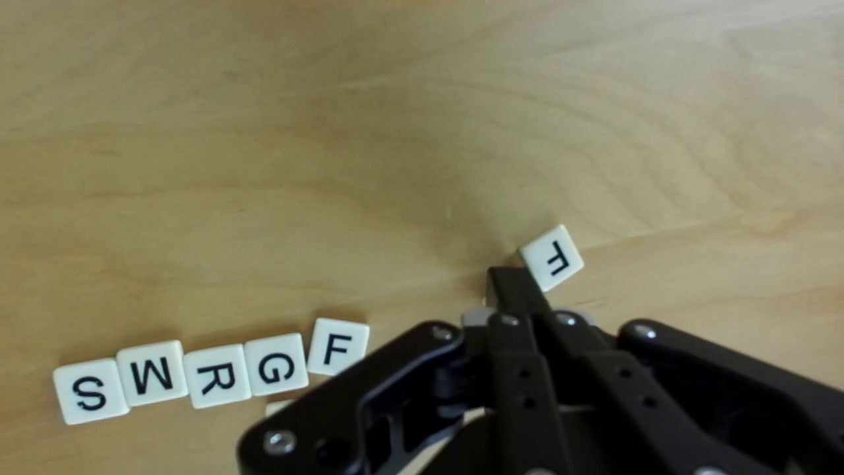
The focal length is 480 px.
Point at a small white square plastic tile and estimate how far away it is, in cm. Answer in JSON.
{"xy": [150, 368], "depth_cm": 15.3}
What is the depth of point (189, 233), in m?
0.154
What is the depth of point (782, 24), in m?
0.182
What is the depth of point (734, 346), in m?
0.201
